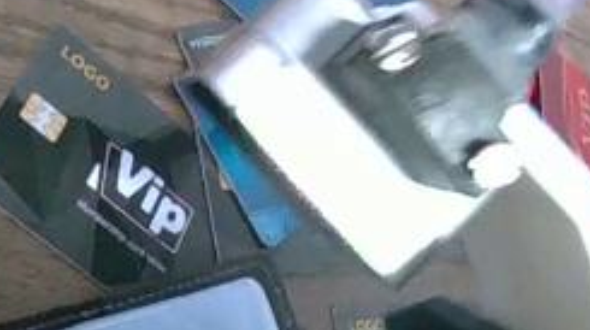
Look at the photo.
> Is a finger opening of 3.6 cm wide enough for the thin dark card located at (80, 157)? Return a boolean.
false
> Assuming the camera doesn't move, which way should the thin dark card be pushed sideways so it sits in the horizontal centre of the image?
right
